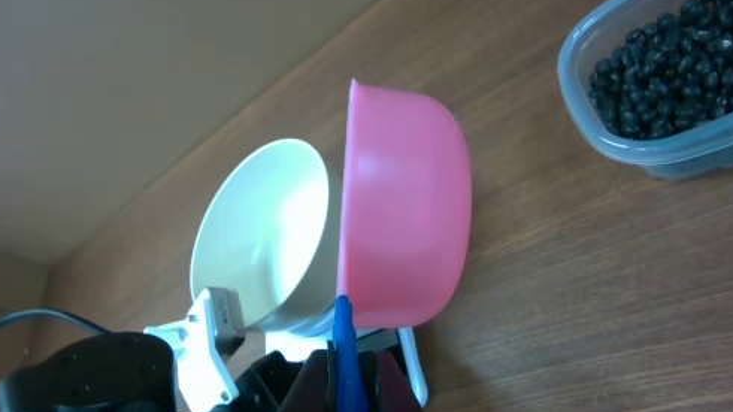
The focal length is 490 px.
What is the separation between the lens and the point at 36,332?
0.890 m

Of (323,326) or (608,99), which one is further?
(323,326)

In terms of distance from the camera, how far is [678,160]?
0.248 metres

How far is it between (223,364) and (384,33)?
411mm

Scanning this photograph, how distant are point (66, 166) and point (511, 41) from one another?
697mm

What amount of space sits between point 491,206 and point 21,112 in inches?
25.99

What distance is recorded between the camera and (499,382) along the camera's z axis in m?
0.326

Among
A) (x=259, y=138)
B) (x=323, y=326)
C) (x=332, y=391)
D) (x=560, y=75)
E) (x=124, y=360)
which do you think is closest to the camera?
(x=332, y=391)

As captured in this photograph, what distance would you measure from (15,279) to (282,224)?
76.8 centimetres

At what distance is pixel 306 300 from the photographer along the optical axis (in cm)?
34.9

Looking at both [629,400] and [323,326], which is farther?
[323,326]

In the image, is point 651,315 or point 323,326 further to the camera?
point 323,326

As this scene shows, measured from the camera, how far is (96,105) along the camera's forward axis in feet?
2.194

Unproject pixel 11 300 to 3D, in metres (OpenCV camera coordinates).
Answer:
(-0.678, 0.181, 0.899)

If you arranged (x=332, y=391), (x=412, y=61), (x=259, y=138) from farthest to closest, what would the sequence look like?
(x=259, y=138), (x=412, y=61), (x=332, y=391)

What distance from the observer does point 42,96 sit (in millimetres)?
642

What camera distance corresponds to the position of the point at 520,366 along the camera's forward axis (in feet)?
1.058

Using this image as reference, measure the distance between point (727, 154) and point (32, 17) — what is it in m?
0.683

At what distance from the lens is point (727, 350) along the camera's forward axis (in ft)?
0.851

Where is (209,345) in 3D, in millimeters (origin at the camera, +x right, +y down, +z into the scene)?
(-99, 88, 304)

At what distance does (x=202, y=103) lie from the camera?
27.25 inches

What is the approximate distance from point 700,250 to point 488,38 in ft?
0.860

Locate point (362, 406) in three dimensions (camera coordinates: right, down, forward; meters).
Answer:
(-0.001, 0.032, 0.077)
